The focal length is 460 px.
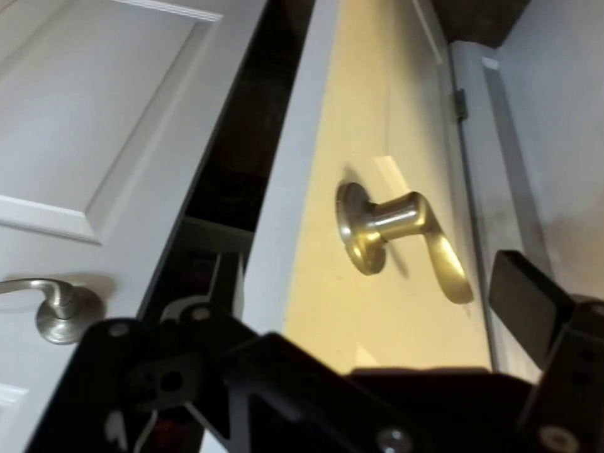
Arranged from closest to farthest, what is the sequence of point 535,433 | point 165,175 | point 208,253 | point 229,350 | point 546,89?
point 535,433, point 229,350, point 165,175, point 546,89, point 208,253

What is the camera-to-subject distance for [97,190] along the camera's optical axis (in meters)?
0.615

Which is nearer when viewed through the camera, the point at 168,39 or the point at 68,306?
the point at 68,306

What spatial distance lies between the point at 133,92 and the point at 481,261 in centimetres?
64.1

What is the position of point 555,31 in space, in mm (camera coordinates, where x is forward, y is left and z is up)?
(929, -495, 383)

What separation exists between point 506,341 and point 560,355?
0.598 meters

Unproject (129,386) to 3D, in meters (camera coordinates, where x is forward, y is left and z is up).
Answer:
(0.097, 0.037, -0.034)

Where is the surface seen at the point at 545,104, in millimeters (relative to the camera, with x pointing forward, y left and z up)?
(879, -452, 228)

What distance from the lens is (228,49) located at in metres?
0.966

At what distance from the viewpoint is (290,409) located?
8.0 centimetres

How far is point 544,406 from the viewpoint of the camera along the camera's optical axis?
79mm

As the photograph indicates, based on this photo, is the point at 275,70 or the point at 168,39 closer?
the point at 168,39

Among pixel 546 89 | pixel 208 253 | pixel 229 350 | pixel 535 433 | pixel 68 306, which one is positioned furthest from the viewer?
pixel 208 253

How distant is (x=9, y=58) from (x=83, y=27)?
0.175 meters

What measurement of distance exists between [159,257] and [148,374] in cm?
47.4

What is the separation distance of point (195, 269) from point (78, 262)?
617 millimetres

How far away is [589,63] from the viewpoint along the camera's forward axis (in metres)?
0.799

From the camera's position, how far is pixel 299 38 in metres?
1.186

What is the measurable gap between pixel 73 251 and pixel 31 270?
0.048 m

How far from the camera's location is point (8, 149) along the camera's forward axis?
635mm

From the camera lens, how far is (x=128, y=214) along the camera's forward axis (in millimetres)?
598

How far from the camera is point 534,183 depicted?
0.828 metres

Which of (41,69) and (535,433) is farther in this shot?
(41,69)
